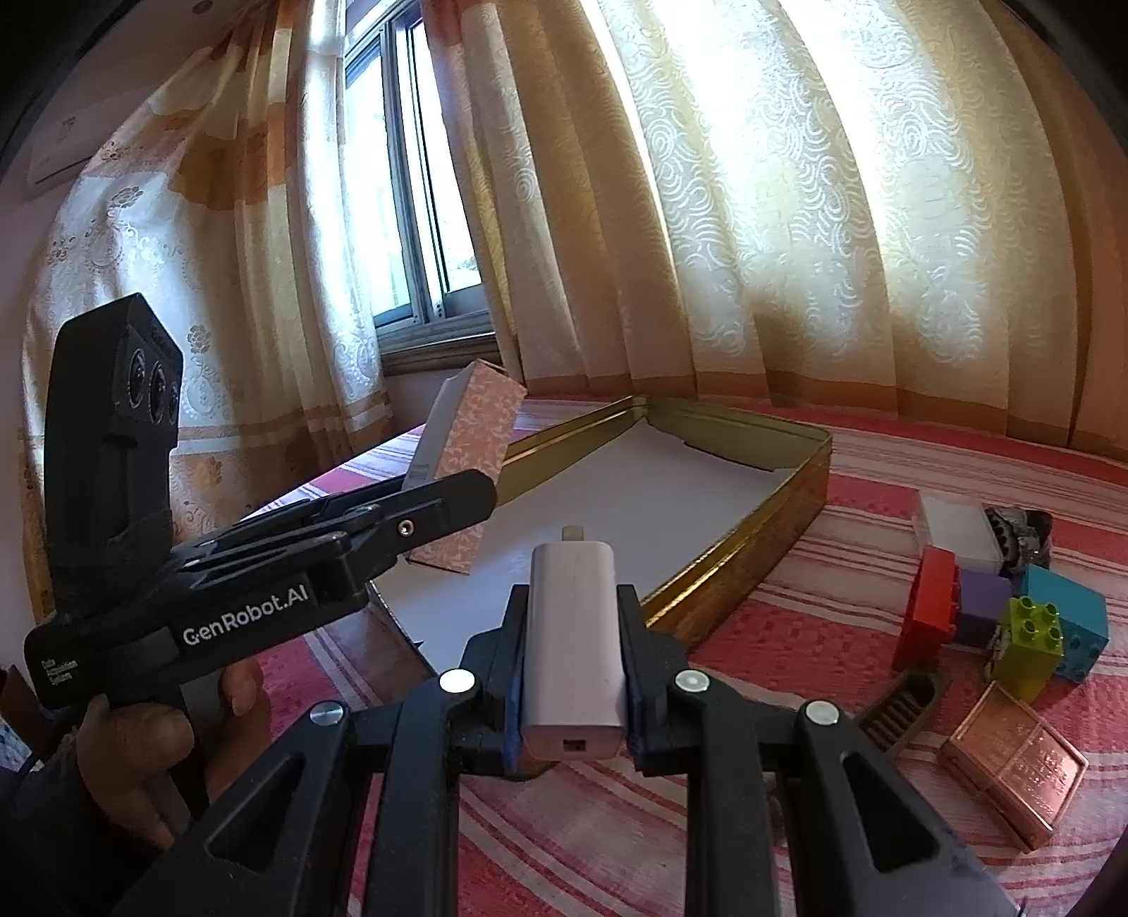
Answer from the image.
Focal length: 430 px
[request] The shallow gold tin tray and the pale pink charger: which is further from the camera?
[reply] The shallow gold tin tray, I'd say.
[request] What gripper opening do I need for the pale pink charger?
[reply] Probably around 0.8 inches.
